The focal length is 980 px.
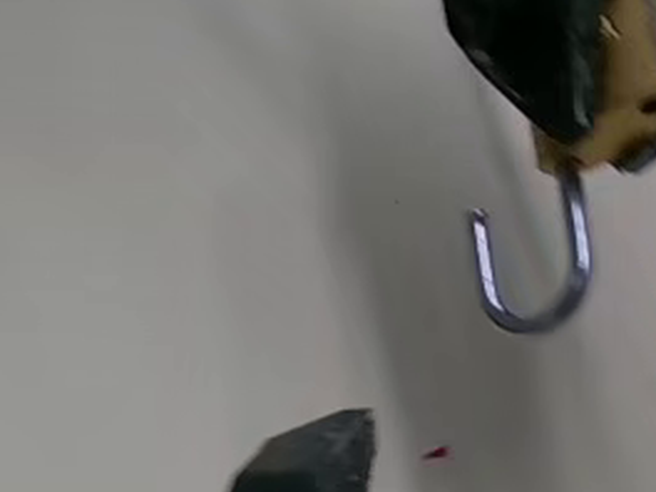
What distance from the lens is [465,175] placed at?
0.974 ft

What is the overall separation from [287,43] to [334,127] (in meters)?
0.037

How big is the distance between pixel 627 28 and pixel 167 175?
17.0 centimetres

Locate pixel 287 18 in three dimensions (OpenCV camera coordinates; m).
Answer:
(-0.012, -0.072, 0.326)

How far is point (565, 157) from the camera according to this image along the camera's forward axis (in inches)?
5.20

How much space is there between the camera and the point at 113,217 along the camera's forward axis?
26.2 cm

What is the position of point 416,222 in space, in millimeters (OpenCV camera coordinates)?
(25, -6, 281)

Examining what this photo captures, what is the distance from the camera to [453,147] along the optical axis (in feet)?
0.997

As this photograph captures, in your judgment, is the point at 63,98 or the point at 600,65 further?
the point at 63,98

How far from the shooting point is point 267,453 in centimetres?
8.8

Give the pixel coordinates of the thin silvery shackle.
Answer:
(530,274)

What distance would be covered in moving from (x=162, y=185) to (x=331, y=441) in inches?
7.52

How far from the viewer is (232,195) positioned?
27.5 centimetres

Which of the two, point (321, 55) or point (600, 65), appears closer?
point (600, 65)

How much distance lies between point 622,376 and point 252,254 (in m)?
0.104

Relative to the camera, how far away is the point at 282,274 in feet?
0.851

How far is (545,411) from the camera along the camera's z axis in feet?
0.808
